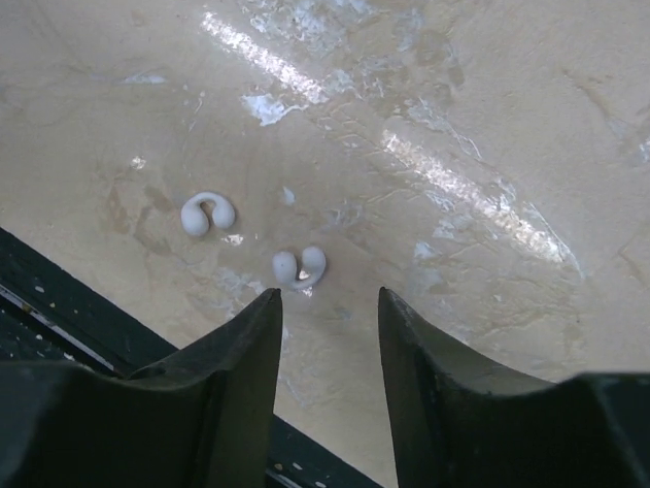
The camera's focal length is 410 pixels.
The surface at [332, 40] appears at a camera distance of 20.9cm.
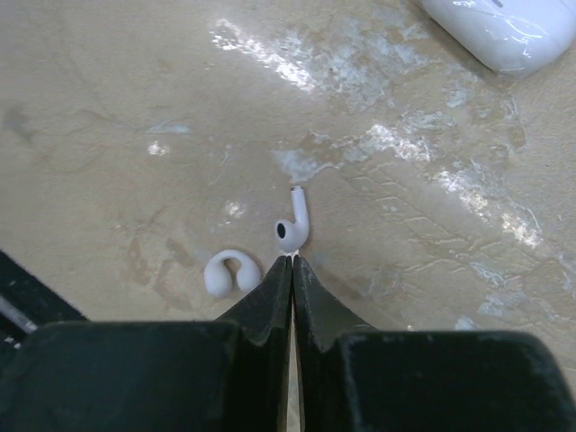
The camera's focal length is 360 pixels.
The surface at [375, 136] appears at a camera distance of 16.5cm.
